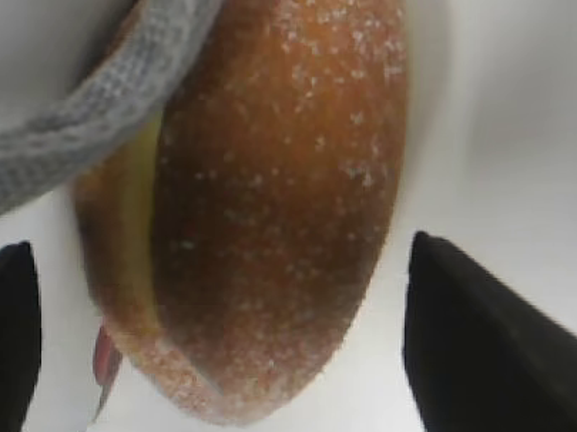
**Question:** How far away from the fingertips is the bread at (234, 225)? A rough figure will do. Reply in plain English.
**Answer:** The straight-line distance between the gripper tips and the bread at (234, 225) is 1 centimetre.

